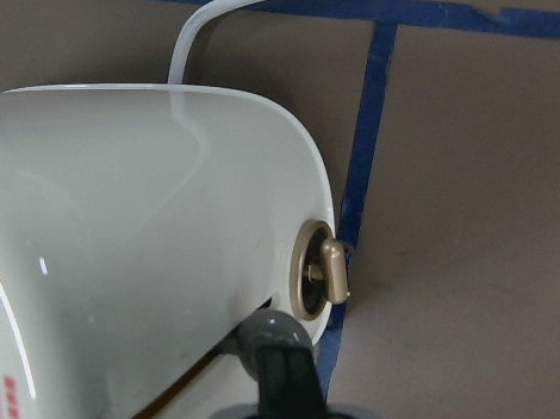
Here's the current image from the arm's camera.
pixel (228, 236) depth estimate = 166 millimeters.
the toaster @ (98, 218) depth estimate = 132 millimeters.
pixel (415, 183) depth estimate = 235 millimeters.
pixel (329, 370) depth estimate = 278 millimeters.
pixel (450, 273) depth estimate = 239 millimeters.
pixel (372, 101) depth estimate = 233 millimeters.
